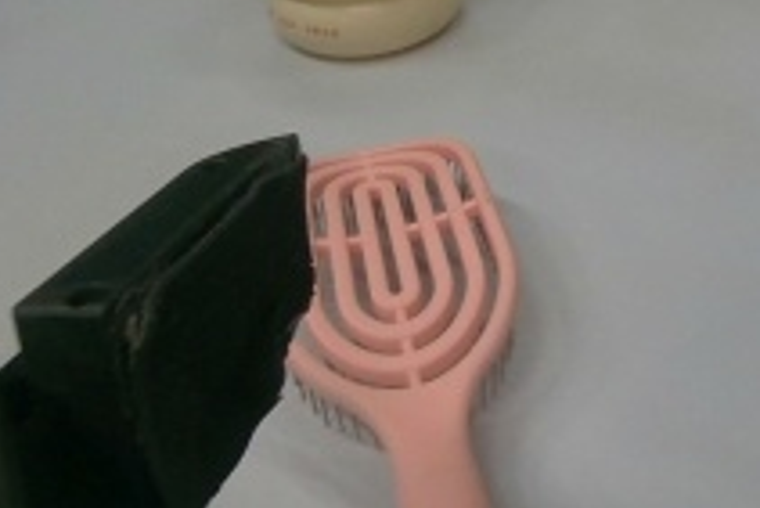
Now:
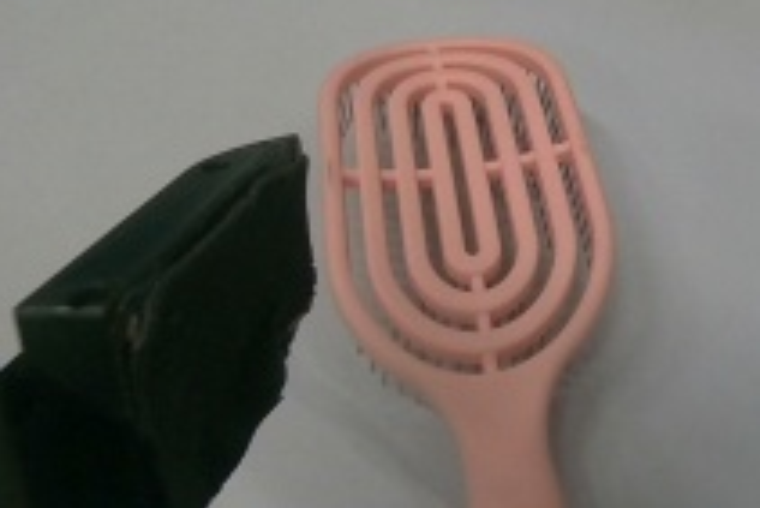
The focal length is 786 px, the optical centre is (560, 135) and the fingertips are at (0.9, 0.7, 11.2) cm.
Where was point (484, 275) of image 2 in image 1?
[406, 309]
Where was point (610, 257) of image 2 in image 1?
[514, 281]
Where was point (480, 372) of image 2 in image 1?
[406, 387]
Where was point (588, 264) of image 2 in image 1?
[496, 289]
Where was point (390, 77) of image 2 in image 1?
[327, 177]
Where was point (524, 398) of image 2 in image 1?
[445, 403]
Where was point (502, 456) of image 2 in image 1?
[426, 456]
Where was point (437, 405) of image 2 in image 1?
[369, 417]
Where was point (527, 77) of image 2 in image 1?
[443, 162]
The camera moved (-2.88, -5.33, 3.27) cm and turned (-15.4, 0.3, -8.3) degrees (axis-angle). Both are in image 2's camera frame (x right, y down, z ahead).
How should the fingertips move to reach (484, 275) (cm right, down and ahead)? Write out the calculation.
Same point in image 1: (406, 309)
Lens distortion: small
Corrected for the turn = (406, 309) rotated by (15.4, -0.3, 8.3) degrees = (397, 72)
Shift in y = 72 - 275 = -203 px
Pixels from centre = 72 - 135 = -63 px
Depth = (focal length * move down - pixels from centre * move ahead) / shift = (786 * (-5.33) - (-63) * 3.27) / (-203) = (-4189.38 - (-206.01)) / (-203) = -3983.37 / (-203) = 19.6 cm
Right of the camera = (x - centre x) * depth / focal length = (484 - 560) * 19.6 / 786 = -1.9 cm
Down from the camera = (y - centre y) * depth / focal length = (275 - 135) * 19.6 / 786 = 3.5 cm
Offset = (right, down, depth) - fingertips = (-1.9, 3.5, 19.6) - (0.9, 0.7, 11.2) = (-2.8, 2.8, 8.4) cm
Would closing now pinch that exact spot? no
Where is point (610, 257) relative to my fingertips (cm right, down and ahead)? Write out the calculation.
Same point in image 1: (514, 281)
Lens distortion: small
Corrected for the turn = (514, 281) rotated by (15.4, -0.3, 8.3) degrees = (505, 60)
Shift in y = 60 - 257 = -197 px
Pixels from centre = 60 - 135 = -75 px
Depth = (focal length * move down - pixels from centre * move ahead) / shift = (786 * (-5.33) - (-75) * 3.27) / (-197) = (-4189.38 - (-245.25)) / (-197) = -3944.13 / (-197) = 20.0 cm
Right of the camera = (x - centre x) * depth / focal length = (610 - 560) * 20.0 / 786 = 1.3 cm
Down from the camera = (y - centre y) * depth / focal length = (257 - 135) * 20.0 / 786 = 3.1 cm
Offset = (right, down, depth) - fingertips = (1.3, 3.1, 20.0) - (0.9, 0.7, 11.2) = (0.4, 2.4, 8.8) cm
Would closing now pinch that exact spot? no
